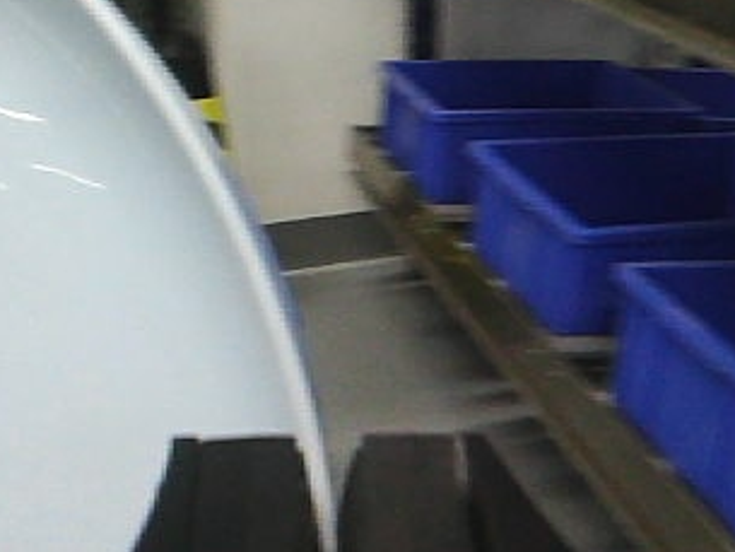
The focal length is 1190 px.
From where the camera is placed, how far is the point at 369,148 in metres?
2.195

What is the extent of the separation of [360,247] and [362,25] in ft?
1.565

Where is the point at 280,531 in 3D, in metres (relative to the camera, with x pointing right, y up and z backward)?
(-0.007, -0.020, -0.095)

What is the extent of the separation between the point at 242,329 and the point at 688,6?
3.456 feet

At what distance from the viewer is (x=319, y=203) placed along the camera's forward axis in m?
2.460

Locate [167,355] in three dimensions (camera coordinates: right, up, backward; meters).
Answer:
(-0.025, -0.010, -0.147)

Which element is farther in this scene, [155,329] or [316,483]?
[155,329]

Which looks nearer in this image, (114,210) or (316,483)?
(316,483)

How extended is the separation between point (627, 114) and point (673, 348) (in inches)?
29.37

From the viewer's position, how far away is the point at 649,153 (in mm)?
1808

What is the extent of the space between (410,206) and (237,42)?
1.856 feet

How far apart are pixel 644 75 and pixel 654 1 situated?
1081mm

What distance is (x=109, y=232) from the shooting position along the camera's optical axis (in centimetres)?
14.8

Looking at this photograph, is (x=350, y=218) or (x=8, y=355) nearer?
(x=8, y=355)

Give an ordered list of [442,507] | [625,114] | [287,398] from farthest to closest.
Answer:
[625,114]
[287,398]
[442,507]

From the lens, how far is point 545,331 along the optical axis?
5.123ft

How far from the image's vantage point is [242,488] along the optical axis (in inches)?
3.92

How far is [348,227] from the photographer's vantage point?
249.9cm

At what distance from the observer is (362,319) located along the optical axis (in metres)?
2.329

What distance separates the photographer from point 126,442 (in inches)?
5.88

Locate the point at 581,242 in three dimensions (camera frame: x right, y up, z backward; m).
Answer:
(0.261, 0.043, -1.480)

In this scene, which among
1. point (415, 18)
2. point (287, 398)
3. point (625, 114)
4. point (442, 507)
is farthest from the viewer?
point (415, 18)

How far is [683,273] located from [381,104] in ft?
3.060
